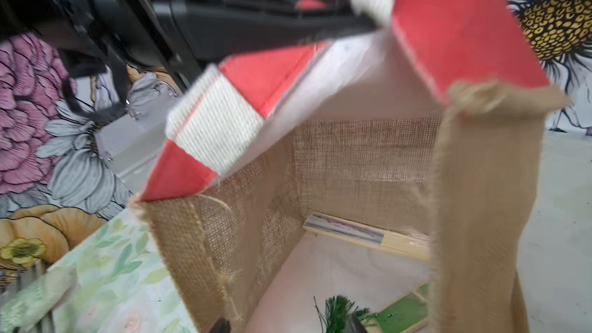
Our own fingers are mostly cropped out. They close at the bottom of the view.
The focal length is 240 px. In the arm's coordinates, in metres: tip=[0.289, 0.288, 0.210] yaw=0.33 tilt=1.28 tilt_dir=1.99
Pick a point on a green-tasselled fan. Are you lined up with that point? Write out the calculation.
Green-tasselled fan: at (394, 319)
Going straight down, the gripper lands: below the image
Gap right in the image ≈ 0.062 m
Gap up in the image ≈ 0.061 m
Image right, in the arm's axes = (cos(yaw), sin(yaw)) = (cos(0.33), sin(0.33)) = (0.946, 0.324)
Image up, in the arm's axes = (-sin(yaw), cos(yaw)) = (-0.324, 0.946)
Move = gap right × image right + gap up × image up = 0.062 × (0.946, 0.324) + 0.061 × (-0.324, 0.946) = (0.039, 0.078) m
Goal = tip + move = (0.289, 0.288) + (0.039, 0.078) = (0.328, 0.366) m
Length of the move = √(0.039² + 0.078²) = 0.087 m
Lined up (within 0.02 m)? 0.087 ≥ 0.02, so no
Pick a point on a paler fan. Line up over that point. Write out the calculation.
Paler fan: at (365, 237)
Going straight down, the gripper lands: below the image
Gap right in the image ≈ 0.054 m
Gap up in the image ≈ 0.158 m
Image right, in the arm's axes = (cos(yaw), sin(yaw)) = (cos(0.33), sin(0.33)) = (0.946, 0.324)
Image up, in the arm's axes = (-sin(yaw), cos(yaw)) = (-0.324, 0.946)
Move = gap right × image right + gap up × image up = 0.054 × (0.946, 0.324) + 0.158 × (-0.324, 0.946) = (0.000, 0.167) m
Goal = tip + move = (0.289, 0.288) + (0.000, 0.167) = (0.289, 0.455) m
Length of the move = √(0.000² + 0.167²) = 0.167 m
Lined up to begin with (within 0.02 m)? 0.167 ≥ 0.02, so no
